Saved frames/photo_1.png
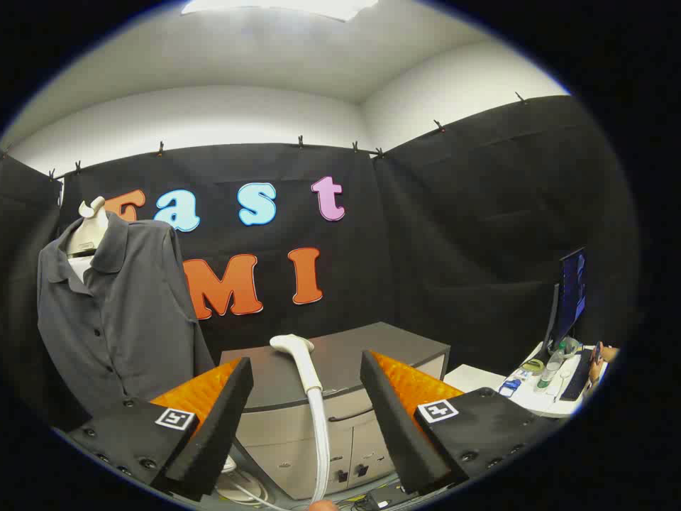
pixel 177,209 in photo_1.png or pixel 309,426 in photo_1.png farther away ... pixel 177,209 in photo_1.png
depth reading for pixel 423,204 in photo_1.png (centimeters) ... 130
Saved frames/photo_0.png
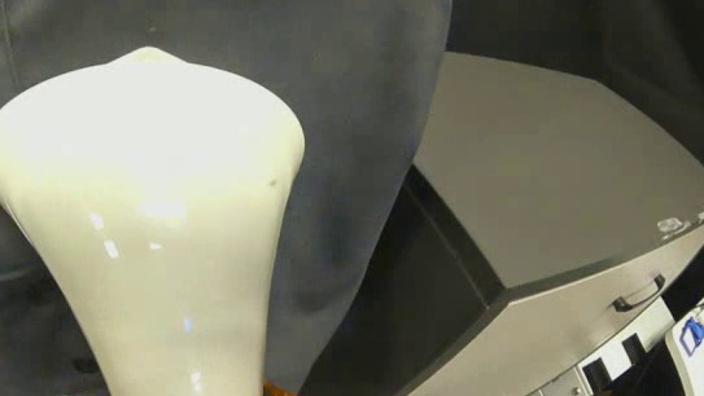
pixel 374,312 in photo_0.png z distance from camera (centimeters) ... 28
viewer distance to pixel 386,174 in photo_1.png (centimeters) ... 151
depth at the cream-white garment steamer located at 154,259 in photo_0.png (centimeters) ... 10
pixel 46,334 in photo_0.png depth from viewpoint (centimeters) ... 17
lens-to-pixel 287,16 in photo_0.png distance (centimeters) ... 14
